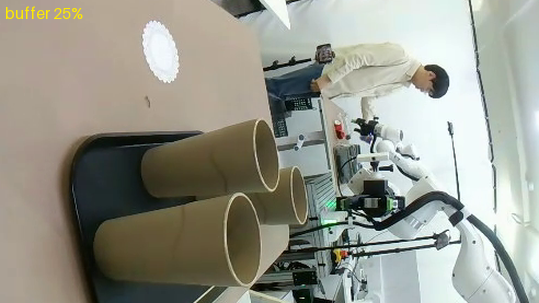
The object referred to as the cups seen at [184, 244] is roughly 169 millimetres long.
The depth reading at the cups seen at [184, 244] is 334 millimetres.
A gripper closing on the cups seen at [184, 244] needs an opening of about 71 millimetres.
